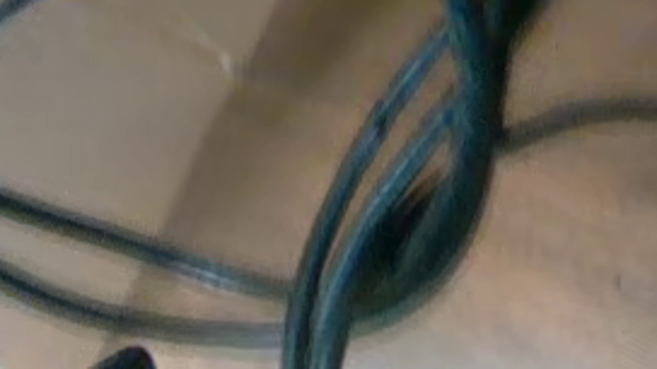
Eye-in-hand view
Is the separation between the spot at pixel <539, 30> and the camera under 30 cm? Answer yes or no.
No.
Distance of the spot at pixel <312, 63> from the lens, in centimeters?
Roughly 72.1 cm from the viewpoint.
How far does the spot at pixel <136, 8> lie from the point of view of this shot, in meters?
Its depth is about 0.870 m.
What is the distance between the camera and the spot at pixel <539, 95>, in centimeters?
Estimated at 42.4 cm.
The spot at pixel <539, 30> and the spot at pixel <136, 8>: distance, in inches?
About 21.4 in, straight-line.
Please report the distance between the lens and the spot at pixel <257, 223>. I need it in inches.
Somewhere near 27.2 in.
